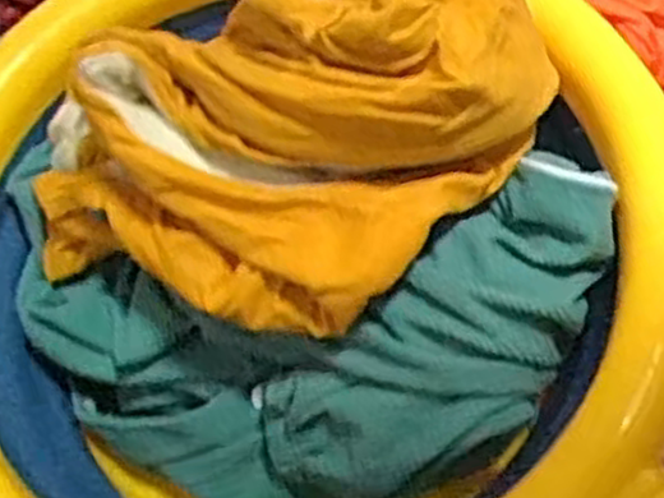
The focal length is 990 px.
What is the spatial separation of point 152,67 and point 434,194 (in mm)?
113

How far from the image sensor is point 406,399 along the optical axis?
34.6cm

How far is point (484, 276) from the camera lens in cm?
33.3

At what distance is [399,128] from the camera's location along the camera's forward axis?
0.31m

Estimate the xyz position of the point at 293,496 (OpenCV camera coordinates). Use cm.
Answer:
(-1.5, 9.7, 39.4)

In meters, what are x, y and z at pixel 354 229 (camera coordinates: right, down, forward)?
(0.007, -0.006, 0.319)

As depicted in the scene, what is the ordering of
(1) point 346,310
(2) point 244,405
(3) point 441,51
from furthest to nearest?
(2) point 244,405, (1) point 346,310, (3) point 441,51

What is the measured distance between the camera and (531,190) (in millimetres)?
332

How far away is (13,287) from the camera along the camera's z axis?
0.40 metres

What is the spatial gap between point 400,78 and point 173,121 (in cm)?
9.1

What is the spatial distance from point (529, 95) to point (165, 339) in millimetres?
169

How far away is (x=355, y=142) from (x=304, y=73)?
0.03 metres

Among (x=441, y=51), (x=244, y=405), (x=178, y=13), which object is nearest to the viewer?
(x=441, y=51)

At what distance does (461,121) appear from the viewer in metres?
0.31

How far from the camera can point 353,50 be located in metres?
0.30

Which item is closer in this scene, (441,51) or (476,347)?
(441,51)

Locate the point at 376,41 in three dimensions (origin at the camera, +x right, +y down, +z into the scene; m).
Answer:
(0.013, -0.062, 0.295)

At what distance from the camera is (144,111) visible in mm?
351

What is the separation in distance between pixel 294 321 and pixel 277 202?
4.1 centimetres

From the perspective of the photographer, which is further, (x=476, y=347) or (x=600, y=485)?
(x=476, y=347)

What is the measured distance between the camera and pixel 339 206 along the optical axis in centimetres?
32.3

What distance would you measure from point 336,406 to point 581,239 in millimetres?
104

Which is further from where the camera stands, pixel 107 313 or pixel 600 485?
pixel 107 313
